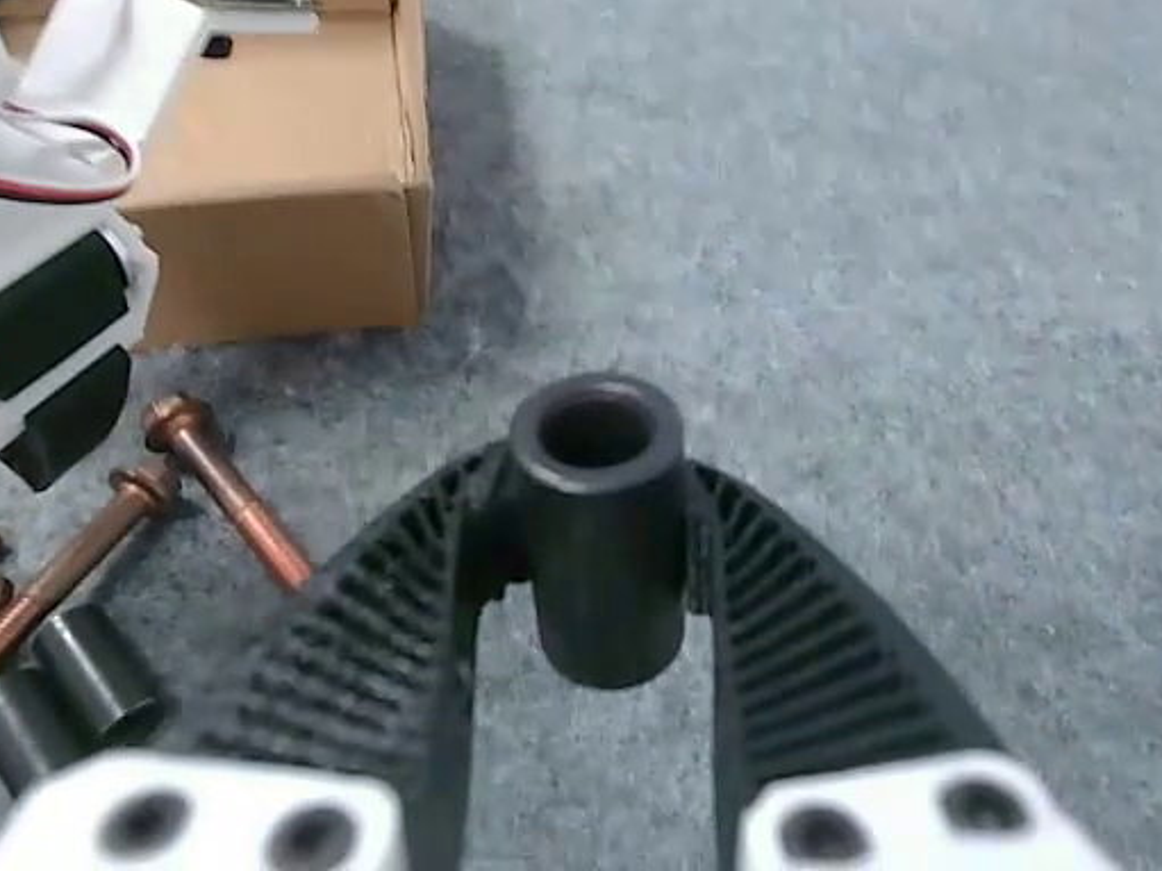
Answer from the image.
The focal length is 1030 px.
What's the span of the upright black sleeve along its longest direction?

4.2 cm

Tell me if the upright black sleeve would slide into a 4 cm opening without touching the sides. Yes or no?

yes

